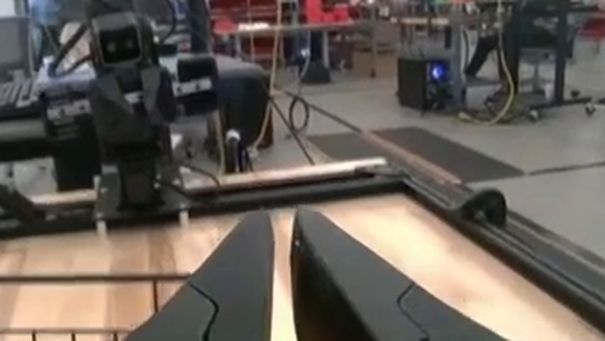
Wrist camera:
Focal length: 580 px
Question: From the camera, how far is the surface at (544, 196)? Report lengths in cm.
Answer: 339.8

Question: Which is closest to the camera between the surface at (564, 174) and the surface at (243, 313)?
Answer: surface at (243, 313)

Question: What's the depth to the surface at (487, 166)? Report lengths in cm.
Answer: 391.9

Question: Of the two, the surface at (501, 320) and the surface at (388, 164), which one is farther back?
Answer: surface at (388, 164)

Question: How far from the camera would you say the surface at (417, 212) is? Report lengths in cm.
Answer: 77.1

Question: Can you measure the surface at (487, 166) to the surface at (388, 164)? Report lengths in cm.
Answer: 317.4

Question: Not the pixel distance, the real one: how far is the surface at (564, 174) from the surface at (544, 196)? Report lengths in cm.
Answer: 40.9

